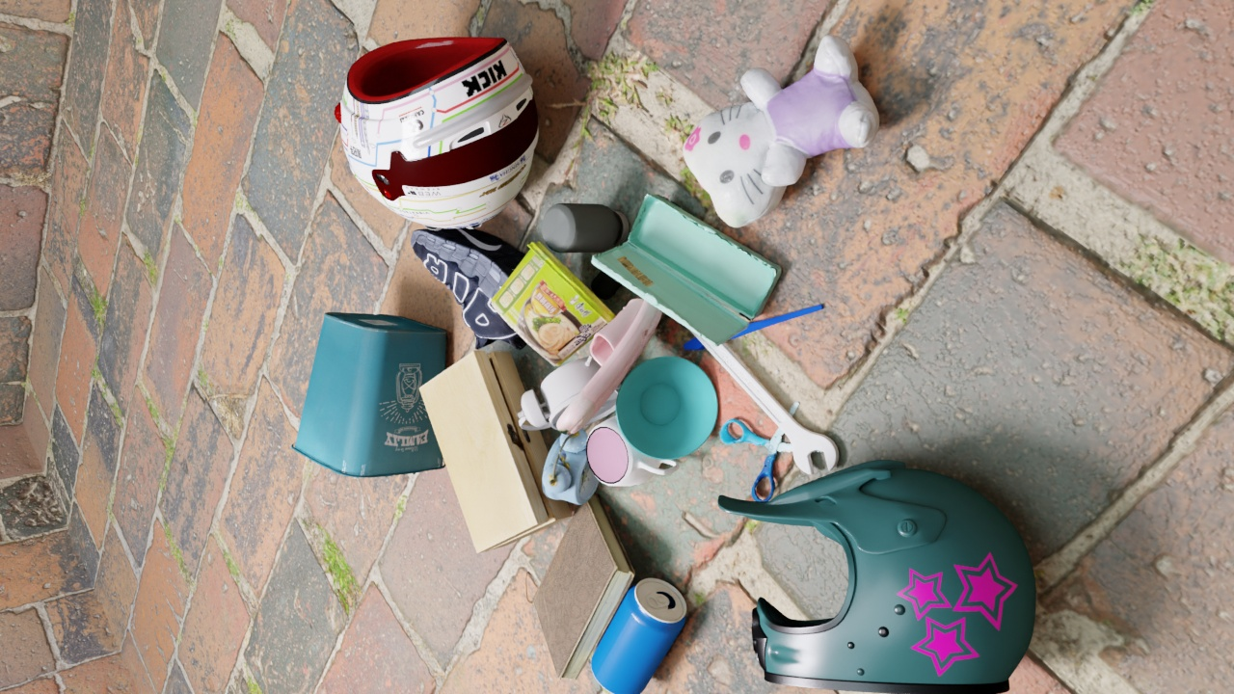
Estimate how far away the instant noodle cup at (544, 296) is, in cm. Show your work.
Edges: (512, 271), (587, 344)
Actual span across the view ≈ 12.9 cm
Span in the image = √((587 - 512)² + (344 - 271)²) = 105 px
Focal length ≈ 880 px
Distance from the camera = focal length × actual span / span in the image = 880 × 12.9 / 105 = 108.1 cm
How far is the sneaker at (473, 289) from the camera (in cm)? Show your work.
Edges: (479, 230), (479, 348)
Actual span across the view ≈ 16.7 cm
Span in the image = 348 - 230 = 118 px
Distance from the camera = focal length × actual span / span in the image = 880 × 16.7 / 118 = 124.5 cm
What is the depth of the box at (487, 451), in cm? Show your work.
Edges: (457, 361), (525, 536)
Actual span across the view ≈ 25.7 cm
Span in the image = √((525 - 457)² + (536 - 361)²) = 188 px
Distance from the camera = focal length × actual span / span in the image = 880 × 25.7 / 188 = 120.3 cm
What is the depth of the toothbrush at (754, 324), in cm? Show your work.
Edges: (682, 346), (823, 309)
Actual span across the view ≈ 16.4 cm
Span in the image = √((823 - 682)² + (346 - 309)²) = 146 px
Distance from the camera = focal length × actual span / span in the image = 880 × 16.4 / 146 = 98.8 cm
